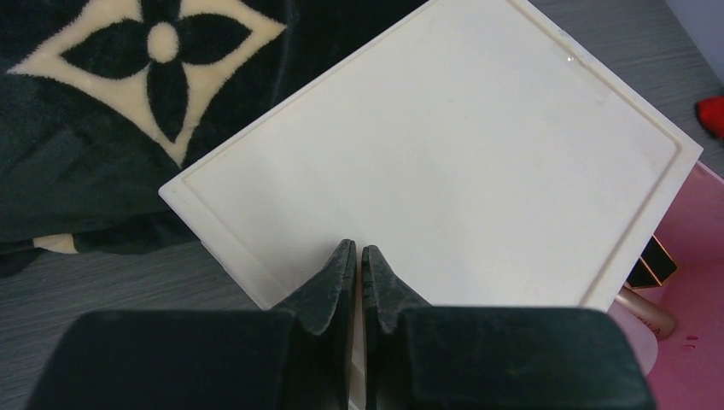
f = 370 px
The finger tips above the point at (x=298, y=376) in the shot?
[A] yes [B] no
A
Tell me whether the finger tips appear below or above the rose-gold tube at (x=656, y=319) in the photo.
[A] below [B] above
B
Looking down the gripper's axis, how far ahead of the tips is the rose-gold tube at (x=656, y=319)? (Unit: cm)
1.6 cm
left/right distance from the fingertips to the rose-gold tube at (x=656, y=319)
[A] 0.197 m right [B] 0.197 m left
A
